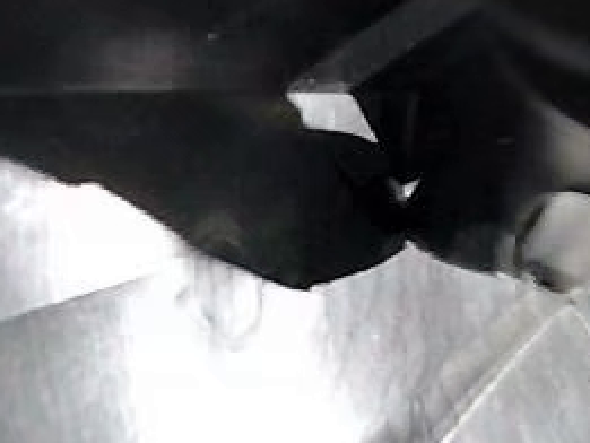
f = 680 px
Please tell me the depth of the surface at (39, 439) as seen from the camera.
0.063 metres.
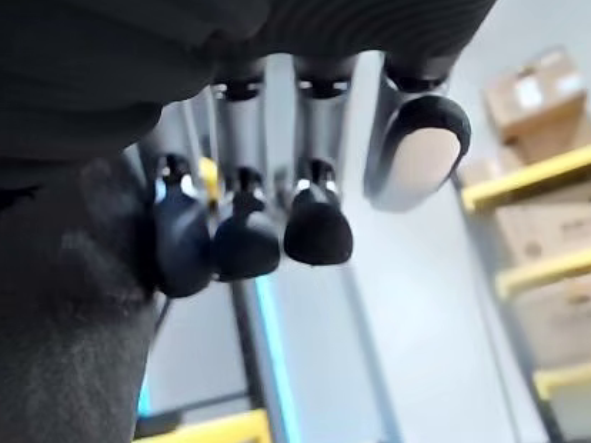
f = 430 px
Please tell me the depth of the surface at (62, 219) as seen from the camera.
0.078 metres.
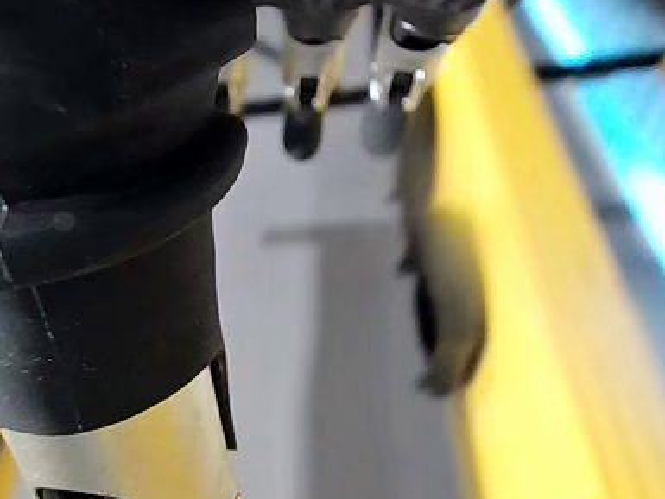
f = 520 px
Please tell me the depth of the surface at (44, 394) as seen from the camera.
0.074 metres.
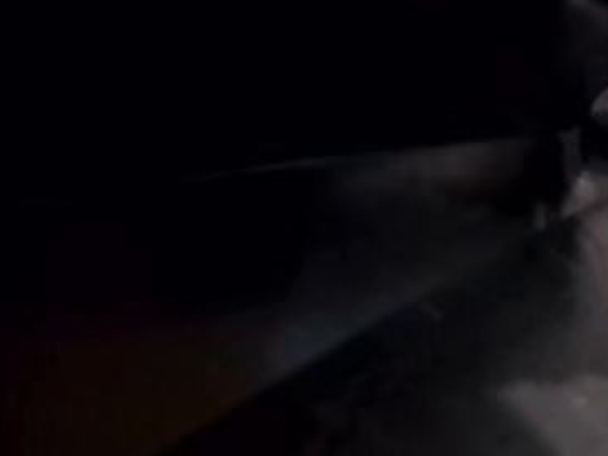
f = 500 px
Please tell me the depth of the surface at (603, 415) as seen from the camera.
0.062 metres.
